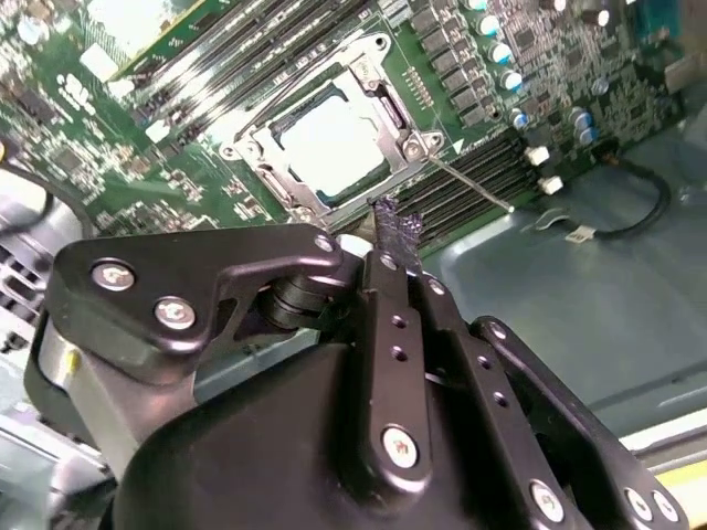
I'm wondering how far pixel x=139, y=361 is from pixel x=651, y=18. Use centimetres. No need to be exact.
25
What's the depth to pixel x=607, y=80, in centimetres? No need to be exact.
21
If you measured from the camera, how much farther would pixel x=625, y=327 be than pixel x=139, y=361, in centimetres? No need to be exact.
11
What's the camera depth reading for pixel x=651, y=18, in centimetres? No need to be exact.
19
